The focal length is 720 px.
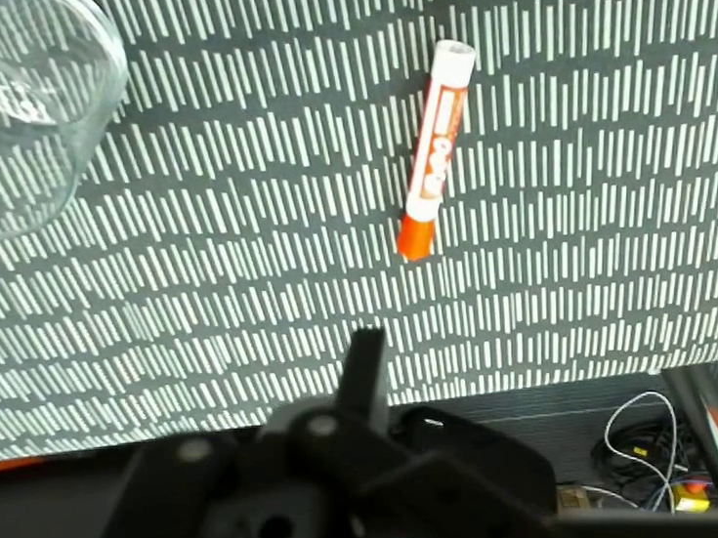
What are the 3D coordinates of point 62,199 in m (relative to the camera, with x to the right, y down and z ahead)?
(-0.147, -0.035, 0.380)

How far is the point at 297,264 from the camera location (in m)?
0.413

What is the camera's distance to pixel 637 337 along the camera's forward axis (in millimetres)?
448

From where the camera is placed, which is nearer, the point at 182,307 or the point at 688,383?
the point at 182,307

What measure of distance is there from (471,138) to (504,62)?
42mm

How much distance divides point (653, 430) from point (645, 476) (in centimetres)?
13.1

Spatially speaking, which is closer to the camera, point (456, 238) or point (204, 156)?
point (204, 156)

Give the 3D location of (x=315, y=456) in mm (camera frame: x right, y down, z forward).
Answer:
(-6, 28, 109)

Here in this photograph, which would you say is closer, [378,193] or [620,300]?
[378,193]

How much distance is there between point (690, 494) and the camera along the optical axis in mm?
1422

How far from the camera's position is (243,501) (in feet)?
0.366

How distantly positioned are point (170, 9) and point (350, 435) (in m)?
0.270

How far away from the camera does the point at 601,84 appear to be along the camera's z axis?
0.348m

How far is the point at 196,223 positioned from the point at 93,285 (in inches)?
2.93

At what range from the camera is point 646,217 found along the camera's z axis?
39.5 centimetres

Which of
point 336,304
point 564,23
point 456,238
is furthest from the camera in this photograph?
point 336,304

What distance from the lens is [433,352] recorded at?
454 mm

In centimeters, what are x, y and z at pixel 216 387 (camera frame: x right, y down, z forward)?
(-9.0, 7.6, 47.1)

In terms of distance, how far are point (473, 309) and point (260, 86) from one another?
18.2 centimetres

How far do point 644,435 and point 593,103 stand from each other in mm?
1205

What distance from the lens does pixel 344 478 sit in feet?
0.333

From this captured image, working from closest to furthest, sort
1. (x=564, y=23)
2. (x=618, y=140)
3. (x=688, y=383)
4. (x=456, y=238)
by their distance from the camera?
(x=564, y=23), (x=618, y=140), (x=456, y=238), (x=688, y=383)

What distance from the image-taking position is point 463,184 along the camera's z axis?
0.383 metres
